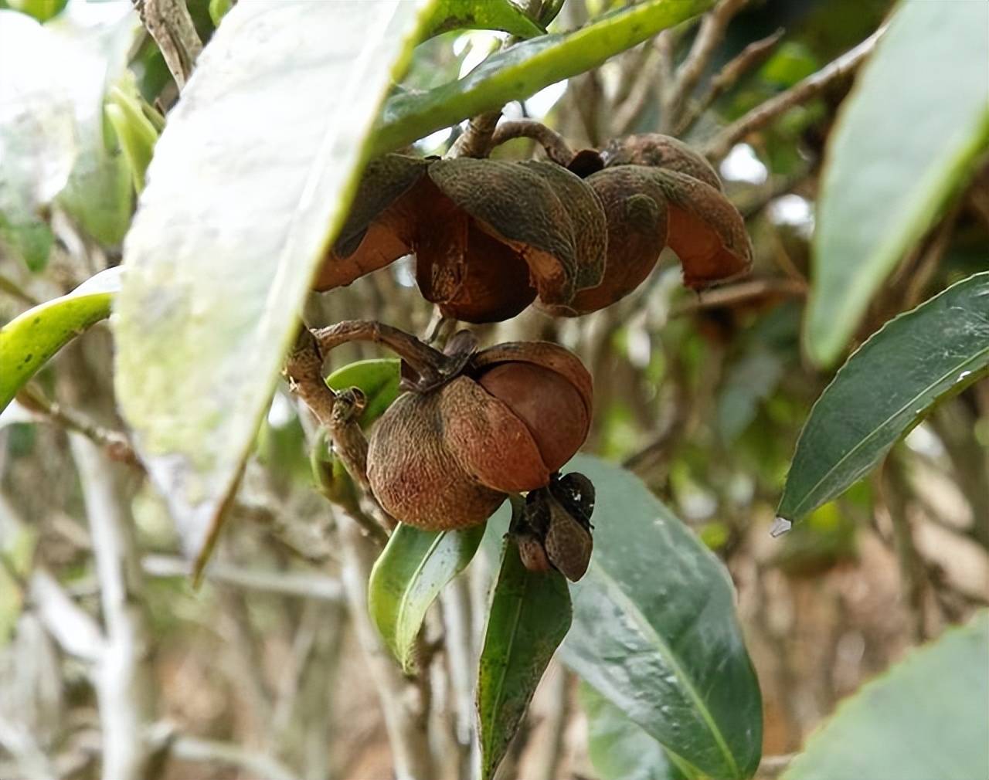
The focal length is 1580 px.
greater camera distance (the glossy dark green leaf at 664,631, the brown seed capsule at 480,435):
glossy dark green leaf
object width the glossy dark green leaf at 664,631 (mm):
25
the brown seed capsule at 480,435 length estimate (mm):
28
